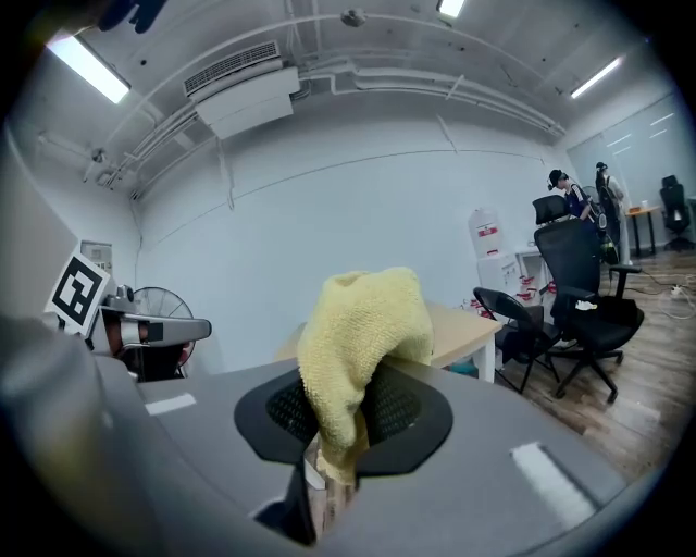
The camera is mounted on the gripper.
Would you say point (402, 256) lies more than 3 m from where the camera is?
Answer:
no
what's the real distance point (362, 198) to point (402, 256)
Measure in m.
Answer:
0.648 m
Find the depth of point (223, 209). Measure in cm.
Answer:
139.0 cm
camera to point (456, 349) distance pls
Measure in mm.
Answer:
444 mm
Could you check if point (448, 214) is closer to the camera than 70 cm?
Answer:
no
